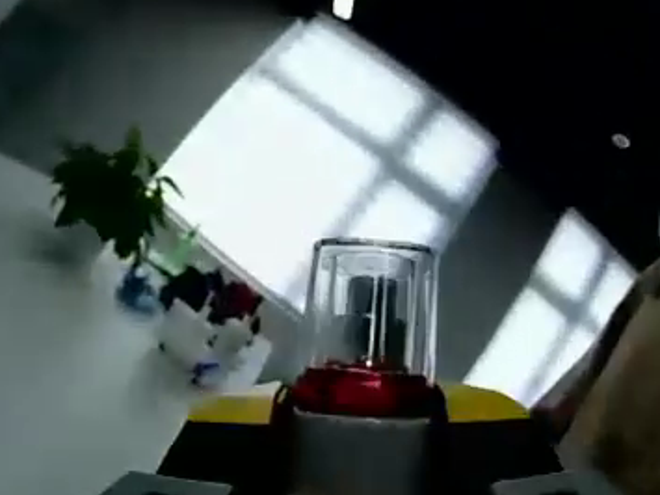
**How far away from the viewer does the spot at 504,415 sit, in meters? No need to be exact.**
0.08

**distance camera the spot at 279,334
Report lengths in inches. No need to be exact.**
90

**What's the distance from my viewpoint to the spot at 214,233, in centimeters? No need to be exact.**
235

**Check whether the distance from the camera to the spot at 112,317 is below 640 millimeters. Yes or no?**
no

